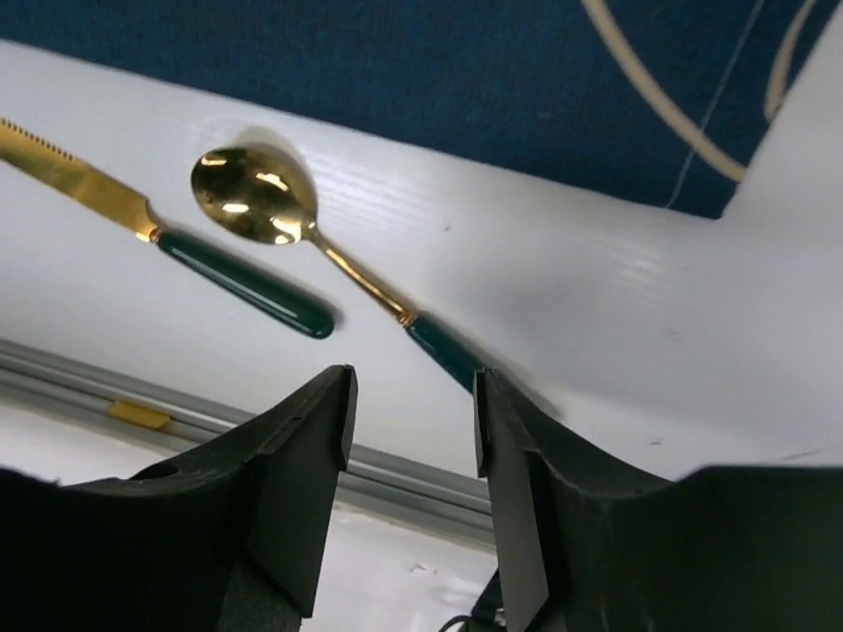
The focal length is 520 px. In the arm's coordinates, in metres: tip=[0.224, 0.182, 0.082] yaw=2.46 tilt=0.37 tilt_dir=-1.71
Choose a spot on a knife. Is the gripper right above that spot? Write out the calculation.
Knife: at (237, 283)
Going straight down, the gripper lands at: (454, 268)
Gap right in the image ≈ -0.093 m
Gap up in the image ≈ -0.012 m
Image right, in the arm's axes = (cos(yaw), sin(yaw)) = (cos(2.46), sin(2.46)) = (-0.777, 0.630)
Image up, in the arm's axes = (-sin(yaw), cos(yaw)) = (-0.630, -0.777)
Move = gap right * image right + gap up * image up = -0.093 * (-0.777, 0.630) + (-0.012) * (-0.630, -0.777) = (0.080, -0.049) m
Goal = tip + move = (0.224, 0.182) + (0.080, -0.049) = (0.304, 0.133) m
Distance to move = sqrt(0.080^2 + (-0.049)^2) = 0.094 m
Lined up (within 0.02 m)? 0.094 >= 0.02, so no
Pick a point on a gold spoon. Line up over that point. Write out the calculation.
Gold spoon: at (250, 198)
Going straight down, the gripper lands at: (454, 268)
Gap right in the image ≈ -0.076 m
Gap up in the image ≈ 0.029 m
Image right, in the arm's axes = (cos(yaw), sin(yaw)) = (cos(2.46), sin(2.46)) = (-0.777, 0.630)
Image up, in the arm's axes = (-sin(yaw), cos(yaw)) = (-0.630, -0.777)
Move = gap right * image right + gap up * image up = -0.076 * (-0.777, 0.630) + 0.029 * (-0.630, -0.777) = (0.041, -0.070) m
Goal = tip + move = (0.224, 0.182) + (0.041, -0.070) = (0.265, 0.112) m
Distance to move = sqrt(0.041^2 + (-0.070)^2) = 0.081 m
Already lined up (within 0.02 m)? 0.081 >= 0.02, so no
